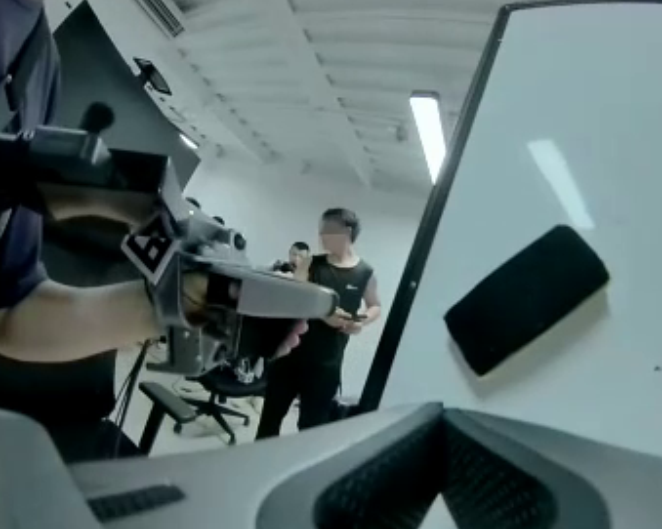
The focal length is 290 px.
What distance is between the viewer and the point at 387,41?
178.9 cm

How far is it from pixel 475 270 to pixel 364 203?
359.6 cm

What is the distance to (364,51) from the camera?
6.518ft

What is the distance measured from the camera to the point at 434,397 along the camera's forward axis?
20.1cm

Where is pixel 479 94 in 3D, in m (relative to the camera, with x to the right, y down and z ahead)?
(0.153, -0.195, 0.271)

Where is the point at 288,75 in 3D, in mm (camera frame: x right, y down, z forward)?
(-513, -1785, 2657)

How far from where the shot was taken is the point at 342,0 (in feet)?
5.31

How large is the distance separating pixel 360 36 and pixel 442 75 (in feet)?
2.20

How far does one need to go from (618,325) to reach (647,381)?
4.3 centimetres

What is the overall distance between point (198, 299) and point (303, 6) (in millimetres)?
2425

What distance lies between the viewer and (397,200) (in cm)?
358.0

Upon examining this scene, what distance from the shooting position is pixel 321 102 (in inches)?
107.04

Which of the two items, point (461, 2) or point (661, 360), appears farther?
point (461, 2)

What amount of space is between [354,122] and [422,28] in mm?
1457

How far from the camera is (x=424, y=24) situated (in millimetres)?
1498

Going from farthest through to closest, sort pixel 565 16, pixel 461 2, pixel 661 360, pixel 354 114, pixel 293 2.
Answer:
pixel 354 114 > pixel 293 2 > pixel 461 2 > pixel 565 16 > pixel 661 360

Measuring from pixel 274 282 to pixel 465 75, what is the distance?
220.1 cm

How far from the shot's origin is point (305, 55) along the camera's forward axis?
2257mm

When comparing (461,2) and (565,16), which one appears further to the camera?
(461,2)

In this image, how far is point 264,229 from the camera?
4.06 meters

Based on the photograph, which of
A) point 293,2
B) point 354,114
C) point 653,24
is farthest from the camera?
point 354,114

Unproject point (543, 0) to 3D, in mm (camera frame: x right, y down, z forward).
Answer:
(262, -386, 252)
